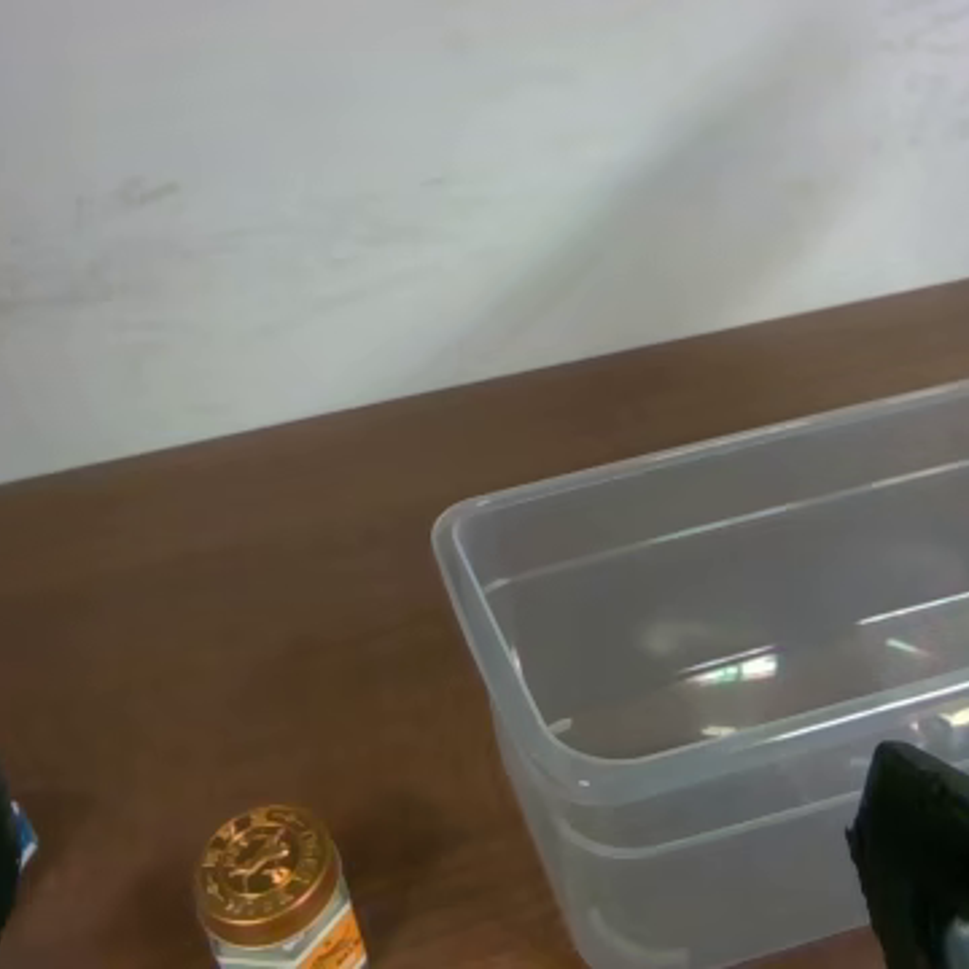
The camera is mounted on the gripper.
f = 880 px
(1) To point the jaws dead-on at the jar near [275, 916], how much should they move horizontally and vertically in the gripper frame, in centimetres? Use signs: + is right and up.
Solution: [-4.3, -12.8]
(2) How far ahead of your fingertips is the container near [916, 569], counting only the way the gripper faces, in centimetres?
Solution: 23.1
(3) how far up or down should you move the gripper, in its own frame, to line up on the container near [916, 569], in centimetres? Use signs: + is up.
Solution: -11.3
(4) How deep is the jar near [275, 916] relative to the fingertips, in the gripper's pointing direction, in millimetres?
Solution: 84
